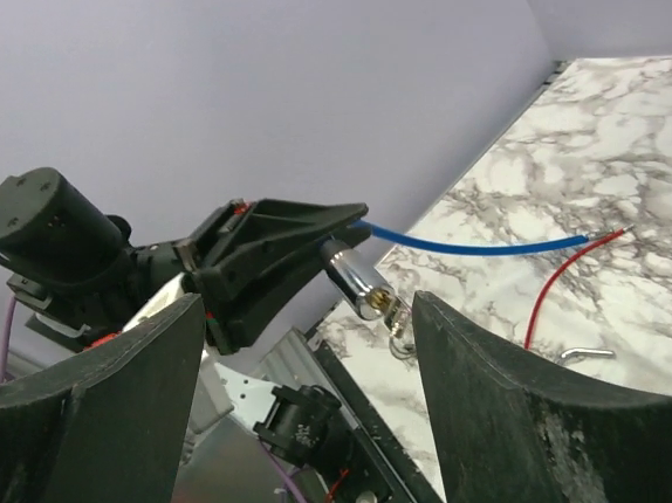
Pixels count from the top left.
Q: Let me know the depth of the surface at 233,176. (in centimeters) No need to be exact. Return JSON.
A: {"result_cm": 74}
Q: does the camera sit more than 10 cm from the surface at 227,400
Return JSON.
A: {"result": true}
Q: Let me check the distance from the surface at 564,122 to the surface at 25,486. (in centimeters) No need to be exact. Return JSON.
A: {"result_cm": 87}
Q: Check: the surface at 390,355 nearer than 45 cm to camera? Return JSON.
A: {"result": false}
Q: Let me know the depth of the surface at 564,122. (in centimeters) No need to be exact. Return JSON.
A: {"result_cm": 77}
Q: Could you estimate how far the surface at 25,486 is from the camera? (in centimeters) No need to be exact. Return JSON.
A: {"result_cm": 6}
